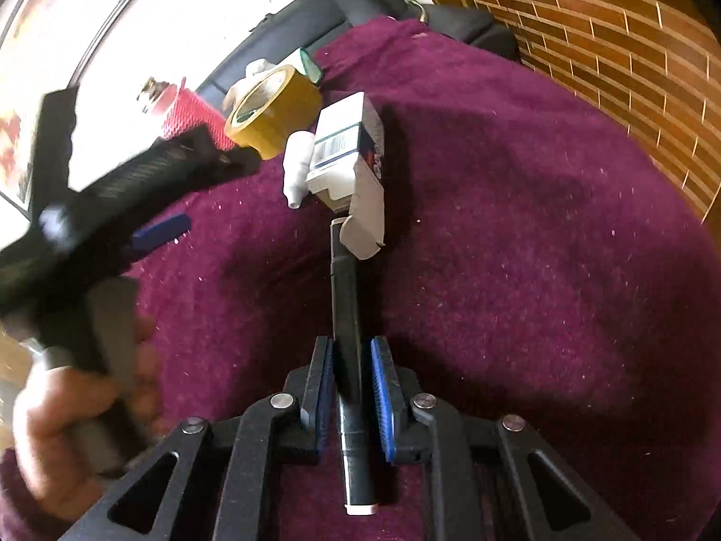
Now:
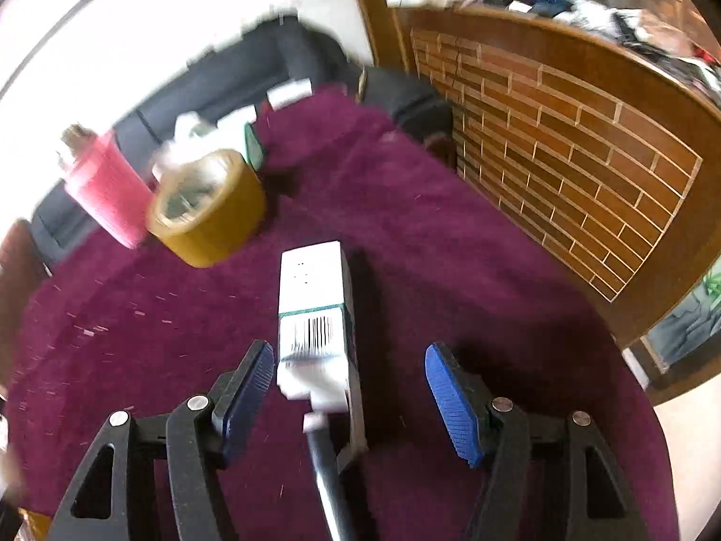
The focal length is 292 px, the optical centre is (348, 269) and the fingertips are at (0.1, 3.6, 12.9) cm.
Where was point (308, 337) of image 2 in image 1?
[331, 150]
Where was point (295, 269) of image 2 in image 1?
[328, 115]
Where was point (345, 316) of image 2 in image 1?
[362, 131]
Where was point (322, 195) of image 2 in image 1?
[365, 84]
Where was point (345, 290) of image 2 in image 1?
[365, 118]
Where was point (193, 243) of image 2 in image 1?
[263, 137]
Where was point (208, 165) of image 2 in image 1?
[269, 81]
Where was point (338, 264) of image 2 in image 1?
[358, 102]
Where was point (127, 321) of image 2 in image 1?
[209, 216]
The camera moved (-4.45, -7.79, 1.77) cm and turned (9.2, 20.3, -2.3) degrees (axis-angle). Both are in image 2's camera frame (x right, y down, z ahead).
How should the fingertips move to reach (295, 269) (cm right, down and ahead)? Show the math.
Match in image 1: (328, 115)
Lens distortion: too large to triangulate
Depth: about 16.2 cm
Right of the camera = (x - centre x) * depth / focal length = (295 - 348) * 16.2 / 292 = -2.9 cm
Down from the camera = (y - centre y) * depth / focal length = (269 - 269) * 16.2 / 292 = 0.0 cm
From the fingertips = (right, down, depth) - fingertips = (-2.9, 0.0, 16.2) - (0.1, 3.6, 12.9) = (-3.0, -3.6, 3.3) cm
Would the fingertips close on that exact spot? no
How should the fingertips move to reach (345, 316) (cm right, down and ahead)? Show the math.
Match in image 1: (362, 131)
Lens distortion: too large to triangulate
Depth: about 14.1 cm
Right of the camera = (x - centre x) * depth / focal length = (345 - 348) * 14.1 / 292 = -0.1 cm
Down from the camera = (y - centre y) * depth / focal length = (316 - 269) * 14.1 / 292 = 2.3 cm
From the fingertips = (right, down, depth) - fingertips = (-0.1, 2.3, 14.1) - (0.1, 3.6, 12.9) = (-0.2, -1.3, 1.2) cm
Would the fingertips close on that exact spot? maybe
